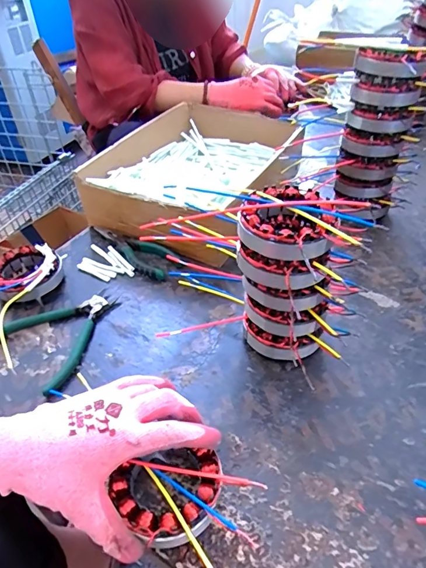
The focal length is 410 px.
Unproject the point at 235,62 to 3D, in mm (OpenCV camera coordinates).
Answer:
(57, -560, 1044)

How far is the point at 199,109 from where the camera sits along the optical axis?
76.1cm

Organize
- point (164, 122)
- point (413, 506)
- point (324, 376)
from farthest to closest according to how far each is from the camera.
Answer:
point (164, 122) → point (324, 376) → point (413, 506)

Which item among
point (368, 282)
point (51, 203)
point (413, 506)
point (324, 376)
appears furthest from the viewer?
point (51, 203)

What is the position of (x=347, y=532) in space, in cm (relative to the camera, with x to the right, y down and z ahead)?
(10.2, 18.9, 31.4)

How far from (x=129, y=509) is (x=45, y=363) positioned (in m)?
0.197

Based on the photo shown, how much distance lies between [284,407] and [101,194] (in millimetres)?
372

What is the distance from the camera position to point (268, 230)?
338 millimetres

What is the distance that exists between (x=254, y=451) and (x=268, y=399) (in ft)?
0.181

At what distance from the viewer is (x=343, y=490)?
33.7 centimetres

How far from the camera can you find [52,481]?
0.273 meters

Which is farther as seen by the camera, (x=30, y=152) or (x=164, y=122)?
(x=30, y=152)

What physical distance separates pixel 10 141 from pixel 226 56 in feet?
2.458

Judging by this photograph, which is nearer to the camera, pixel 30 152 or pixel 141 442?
pixel 141 442

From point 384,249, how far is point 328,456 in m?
0.330

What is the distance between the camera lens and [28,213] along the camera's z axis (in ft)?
3.921

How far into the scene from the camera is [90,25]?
0.863m

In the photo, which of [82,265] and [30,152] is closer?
[82,265]

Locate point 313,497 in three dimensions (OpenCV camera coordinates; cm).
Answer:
(8.1, 17.3, 33.4)

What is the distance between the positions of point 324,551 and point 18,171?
147.9cm

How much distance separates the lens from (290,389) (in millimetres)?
411

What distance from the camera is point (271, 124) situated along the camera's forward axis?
2.417 ft

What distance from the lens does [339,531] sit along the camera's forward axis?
31.5 cm
